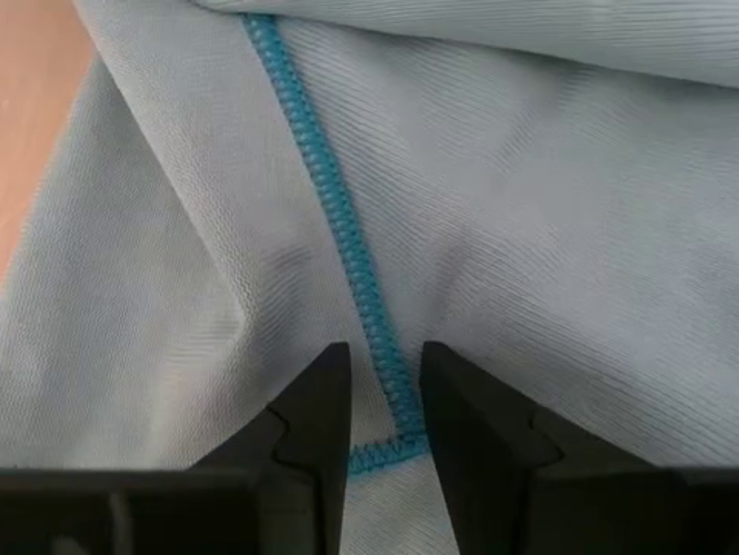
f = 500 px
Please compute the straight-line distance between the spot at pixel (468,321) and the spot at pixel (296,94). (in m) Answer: The distance is about 0.057 meters.
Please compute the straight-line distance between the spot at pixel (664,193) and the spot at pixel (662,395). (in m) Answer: The distance is about 0.039 meters.
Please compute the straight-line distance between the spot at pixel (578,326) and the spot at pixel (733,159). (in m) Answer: The distance is about 0.046 meters.
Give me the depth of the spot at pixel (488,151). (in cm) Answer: 10.2 centimeters, roughly.
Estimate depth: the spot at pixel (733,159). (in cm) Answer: Maybe 10.2 centimeters.
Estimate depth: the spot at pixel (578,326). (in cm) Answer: Roughly 9.7 centimeters.
